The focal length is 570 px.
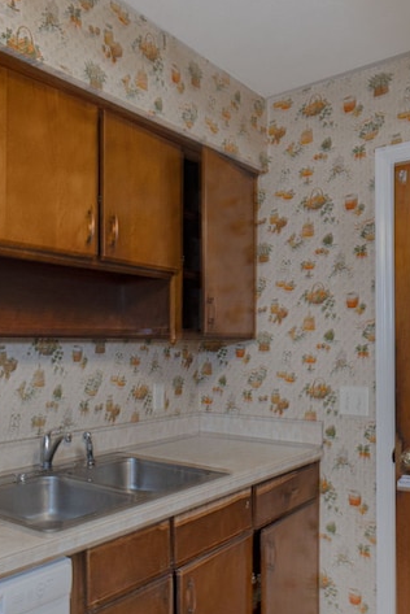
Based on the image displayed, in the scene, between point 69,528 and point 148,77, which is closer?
point 69,528

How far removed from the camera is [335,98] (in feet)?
8.73

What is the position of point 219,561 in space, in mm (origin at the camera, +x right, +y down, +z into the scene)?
(43, 820, 1825)

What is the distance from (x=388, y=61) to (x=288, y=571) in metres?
2.12

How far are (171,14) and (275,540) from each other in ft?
6.42

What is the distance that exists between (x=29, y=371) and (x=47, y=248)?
543 mm

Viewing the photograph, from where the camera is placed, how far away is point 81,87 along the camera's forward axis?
181cm

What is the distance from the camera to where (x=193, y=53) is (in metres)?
2.35

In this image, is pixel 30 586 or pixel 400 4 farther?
pixel 400 4

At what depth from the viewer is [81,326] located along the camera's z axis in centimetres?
217

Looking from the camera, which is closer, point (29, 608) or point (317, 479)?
point (29, 608)

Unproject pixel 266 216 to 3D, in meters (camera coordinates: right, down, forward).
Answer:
(0.29, -0.43, 2.83)

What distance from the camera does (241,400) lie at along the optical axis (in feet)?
9.28

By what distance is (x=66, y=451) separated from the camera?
213 cm

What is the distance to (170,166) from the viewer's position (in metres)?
2.27

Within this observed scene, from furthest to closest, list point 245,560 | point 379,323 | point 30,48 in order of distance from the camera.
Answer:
1. point 379,323
2. point 245,560
3. point 30,48

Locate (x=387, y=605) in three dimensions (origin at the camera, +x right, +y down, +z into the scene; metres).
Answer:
(0.74, 1.23, 2.39)

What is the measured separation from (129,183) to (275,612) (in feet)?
5.48

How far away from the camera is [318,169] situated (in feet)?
8.84

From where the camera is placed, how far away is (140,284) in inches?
94.0

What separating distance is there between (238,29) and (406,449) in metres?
1.76

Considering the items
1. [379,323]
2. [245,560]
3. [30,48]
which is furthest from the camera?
[379,323]

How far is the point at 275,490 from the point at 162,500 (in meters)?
0.70
